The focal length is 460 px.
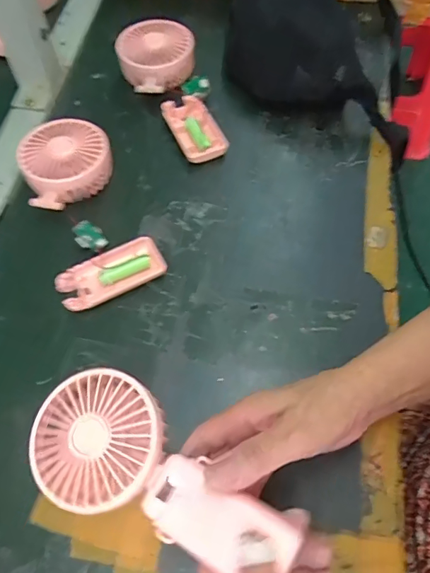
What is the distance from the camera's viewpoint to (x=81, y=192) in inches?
18.54

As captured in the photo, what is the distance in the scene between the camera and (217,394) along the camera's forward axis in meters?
0.39

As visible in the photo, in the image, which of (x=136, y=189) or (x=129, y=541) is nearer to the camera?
(x=129, y=541)

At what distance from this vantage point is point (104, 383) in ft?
1.01

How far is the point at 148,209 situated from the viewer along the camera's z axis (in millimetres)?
486

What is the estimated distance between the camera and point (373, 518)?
336mm

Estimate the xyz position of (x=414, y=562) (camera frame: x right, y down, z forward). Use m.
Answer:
(0.154, 0.214, 0.358)

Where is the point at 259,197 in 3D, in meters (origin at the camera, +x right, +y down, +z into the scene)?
(0.047, -0.095, 0.487)

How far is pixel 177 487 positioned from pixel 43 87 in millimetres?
484

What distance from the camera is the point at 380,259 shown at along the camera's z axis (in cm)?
44.2

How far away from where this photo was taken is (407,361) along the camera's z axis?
12.20 inches

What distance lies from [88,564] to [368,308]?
305mm

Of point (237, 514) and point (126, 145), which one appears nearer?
point (237, 514)

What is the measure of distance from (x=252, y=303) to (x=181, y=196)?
0.482ft

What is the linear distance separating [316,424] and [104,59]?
0.53 m

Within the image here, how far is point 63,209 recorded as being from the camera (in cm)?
45.7

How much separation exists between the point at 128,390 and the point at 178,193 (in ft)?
0.83

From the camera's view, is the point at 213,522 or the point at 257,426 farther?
the point at 257,426

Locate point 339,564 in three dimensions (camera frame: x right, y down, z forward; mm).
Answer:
(87, 195, 323)

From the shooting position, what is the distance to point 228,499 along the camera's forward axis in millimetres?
268

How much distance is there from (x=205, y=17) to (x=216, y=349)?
0.51m

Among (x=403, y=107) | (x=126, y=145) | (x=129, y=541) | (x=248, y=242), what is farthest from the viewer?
(x=403, y=107)

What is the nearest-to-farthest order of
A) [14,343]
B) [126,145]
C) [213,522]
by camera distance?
[213,522] < [14,343] < [126,145]
